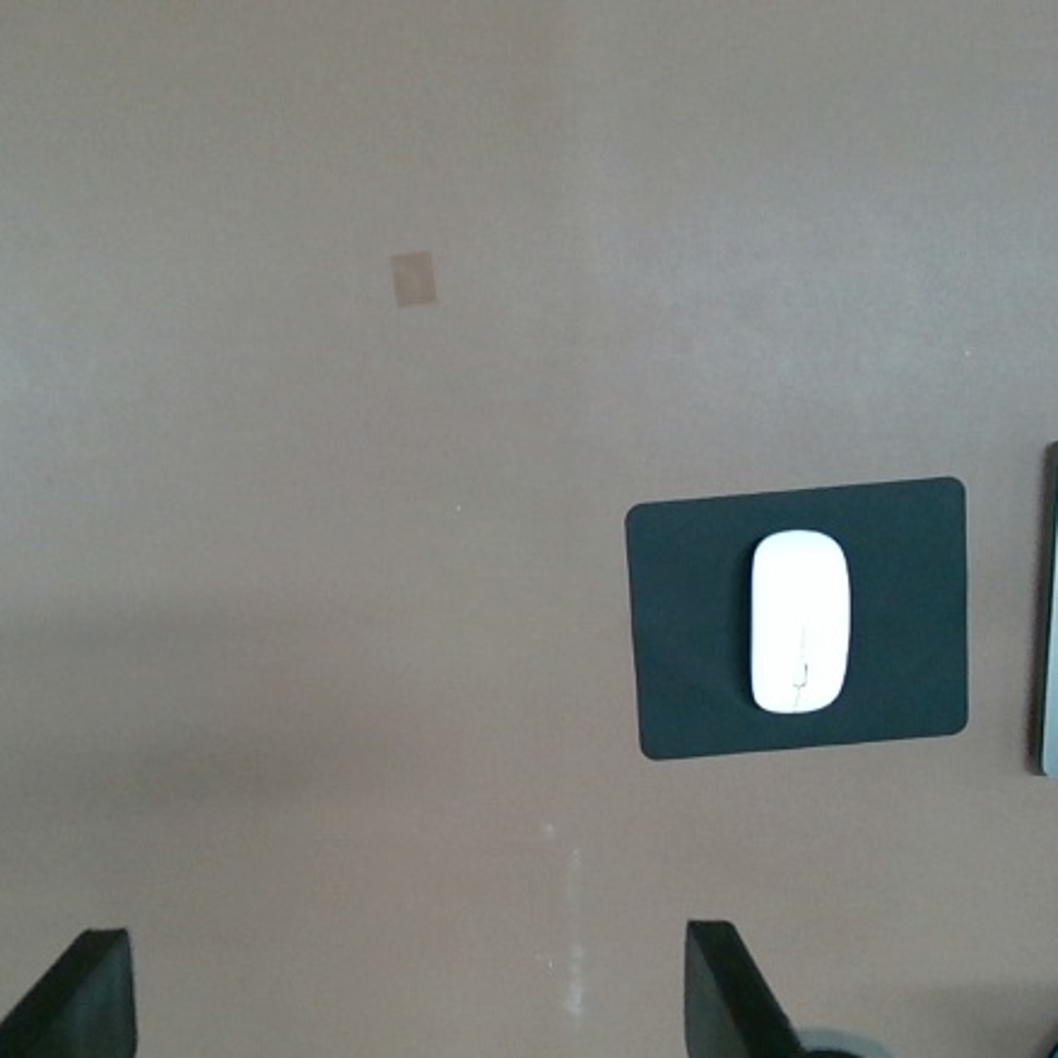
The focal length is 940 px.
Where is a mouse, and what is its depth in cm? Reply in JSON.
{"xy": [798, 589], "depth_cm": 55.6}
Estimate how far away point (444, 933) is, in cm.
60.8
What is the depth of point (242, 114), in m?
0.531
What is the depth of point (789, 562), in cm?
55.5
